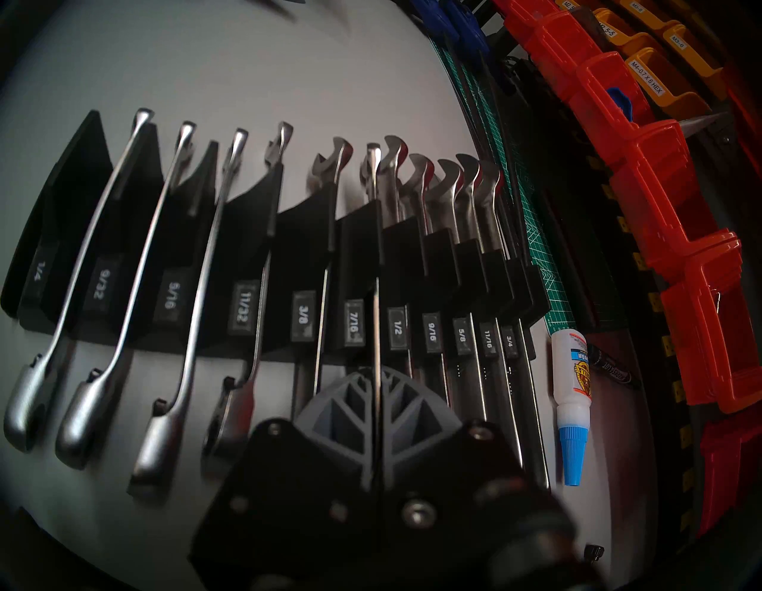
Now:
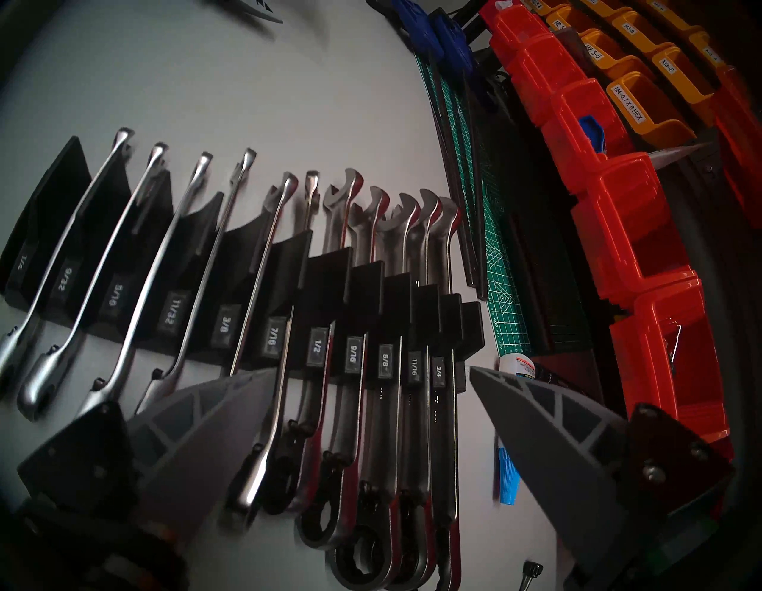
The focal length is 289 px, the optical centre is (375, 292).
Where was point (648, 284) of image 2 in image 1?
[694, 247]
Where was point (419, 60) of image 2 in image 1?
[435, 43]
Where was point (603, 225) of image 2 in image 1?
[645, 191]
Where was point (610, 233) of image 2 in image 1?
[654, 198]
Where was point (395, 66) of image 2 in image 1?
[413, 49]
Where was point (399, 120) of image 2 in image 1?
[426, 98]
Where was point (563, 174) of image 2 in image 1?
[597, 144]
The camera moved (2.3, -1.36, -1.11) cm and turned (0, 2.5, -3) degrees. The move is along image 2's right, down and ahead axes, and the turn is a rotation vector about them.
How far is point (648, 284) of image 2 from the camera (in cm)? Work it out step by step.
In image 1: (694, 247)
Lens distortion: too large to triangulate
Estimated depth ≈ 16.3 cm
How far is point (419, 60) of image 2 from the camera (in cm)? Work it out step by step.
In image 1: (435, 43)
Lens distortion: too large to triangulate
Estimated depth ≈ 37.0 cm
